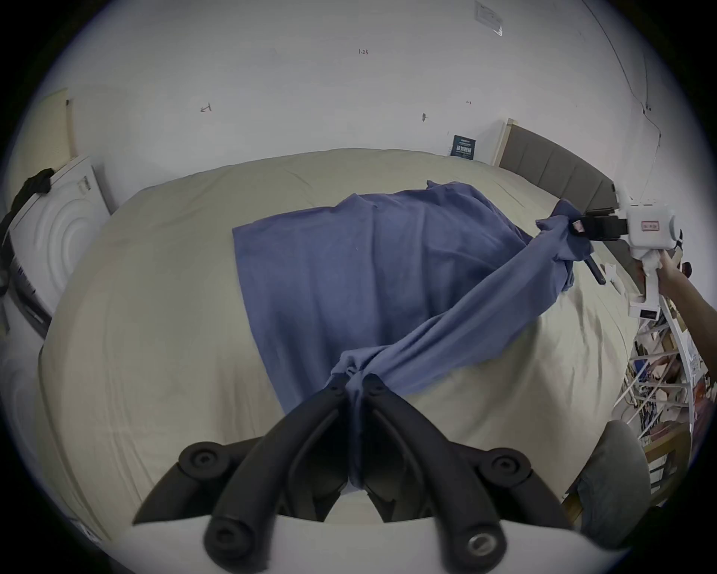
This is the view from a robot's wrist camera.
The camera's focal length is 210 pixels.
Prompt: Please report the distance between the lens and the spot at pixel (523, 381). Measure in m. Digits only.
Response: 0.192

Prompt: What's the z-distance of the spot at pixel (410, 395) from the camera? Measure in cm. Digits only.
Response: 18.5

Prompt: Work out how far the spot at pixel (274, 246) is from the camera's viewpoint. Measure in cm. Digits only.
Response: 29.8

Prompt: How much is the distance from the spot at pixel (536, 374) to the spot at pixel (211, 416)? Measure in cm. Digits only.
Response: 37.8

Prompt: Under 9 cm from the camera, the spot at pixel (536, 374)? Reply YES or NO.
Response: NO

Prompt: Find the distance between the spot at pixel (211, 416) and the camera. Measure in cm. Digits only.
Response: 14.8

